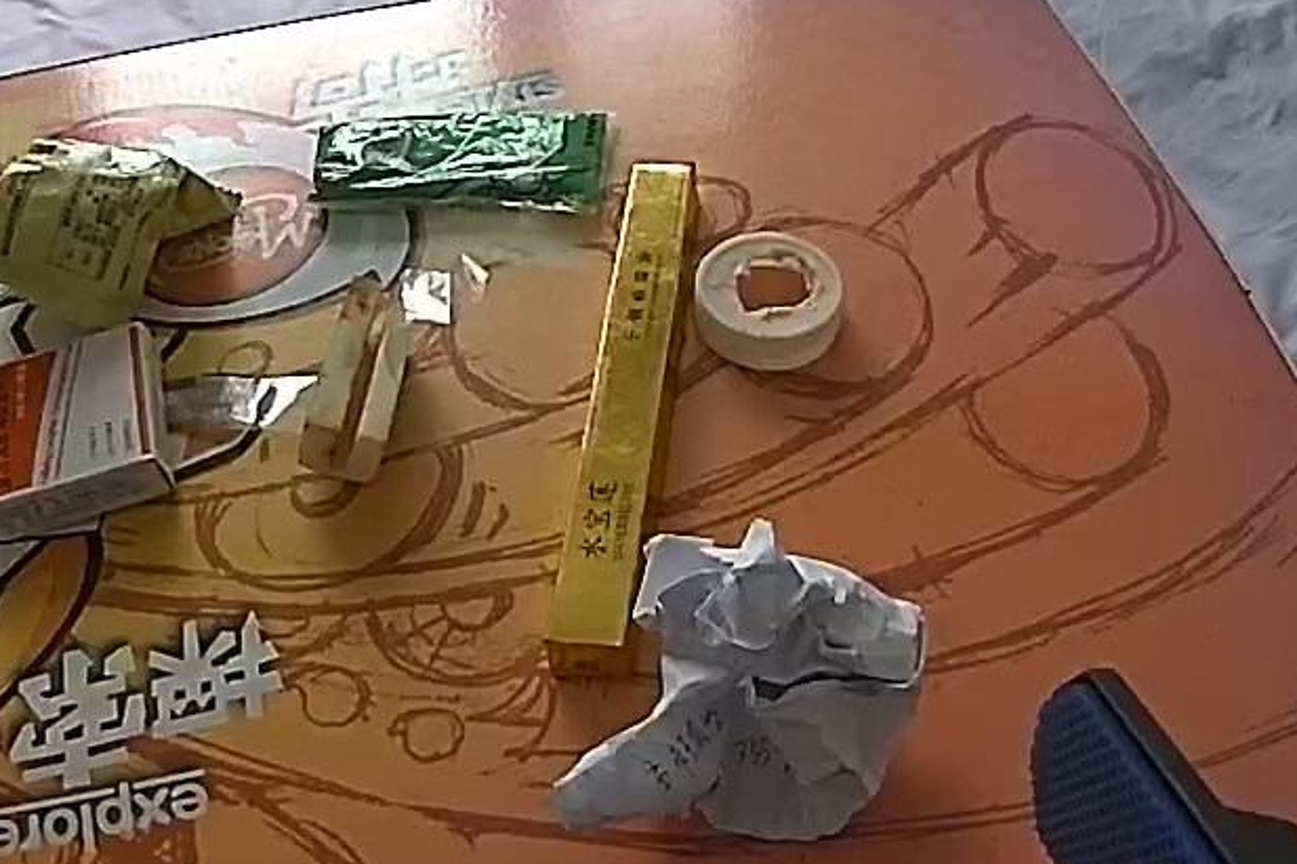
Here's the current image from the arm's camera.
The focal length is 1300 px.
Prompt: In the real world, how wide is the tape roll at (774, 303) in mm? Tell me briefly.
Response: I'd estimate 38 millimetres.

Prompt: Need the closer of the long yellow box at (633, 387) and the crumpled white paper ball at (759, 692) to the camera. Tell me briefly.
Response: The crumpled white paper ball.

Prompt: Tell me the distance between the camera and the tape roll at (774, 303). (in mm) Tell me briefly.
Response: I'd say 343 millimetres.

